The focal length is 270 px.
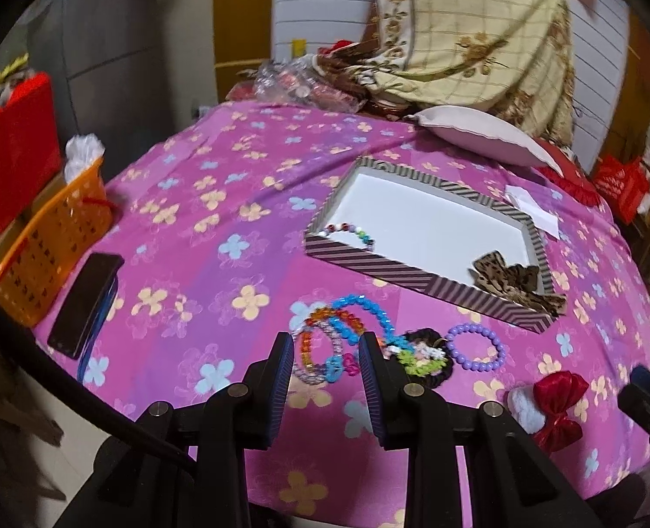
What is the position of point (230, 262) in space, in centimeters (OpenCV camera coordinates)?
(-11.4, -0.2, 30.9)

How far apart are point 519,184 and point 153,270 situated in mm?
762

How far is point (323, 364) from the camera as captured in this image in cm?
23.1

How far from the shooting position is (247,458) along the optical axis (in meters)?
0.169

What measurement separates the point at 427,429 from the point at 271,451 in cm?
17.6

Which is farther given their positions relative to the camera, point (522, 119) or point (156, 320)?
point (522, 119)

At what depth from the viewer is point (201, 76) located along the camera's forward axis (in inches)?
45.28

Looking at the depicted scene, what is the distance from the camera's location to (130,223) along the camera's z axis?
0.348m

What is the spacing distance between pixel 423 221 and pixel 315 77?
77.9cm

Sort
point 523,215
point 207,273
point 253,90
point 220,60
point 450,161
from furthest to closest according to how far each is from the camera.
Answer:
point 220,60
point 253,90
point 450,161
point 523,215
point 207,273

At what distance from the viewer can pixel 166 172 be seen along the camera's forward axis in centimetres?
46.5

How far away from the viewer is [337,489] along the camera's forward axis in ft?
0.511

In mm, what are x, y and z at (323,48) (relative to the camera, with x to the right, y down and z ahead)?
(-10, -974, 914)

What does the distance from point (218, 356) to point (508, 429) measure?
0.788ft

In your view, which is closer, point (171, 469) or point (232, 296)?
point (171, 469)

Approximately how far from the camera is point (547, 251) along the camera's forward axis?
359 mm

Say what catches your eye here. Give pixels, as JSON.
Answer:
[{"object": "dark phone", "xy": [86, 299]}, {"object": "orange basket", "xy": [45, 249]}, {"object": "dark crocheted hair tie", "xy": [422, 357]}, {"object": "purple bead bracelet", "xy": [477, 348]}]

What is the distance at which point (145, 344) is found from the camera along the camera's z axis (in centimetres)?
22.7
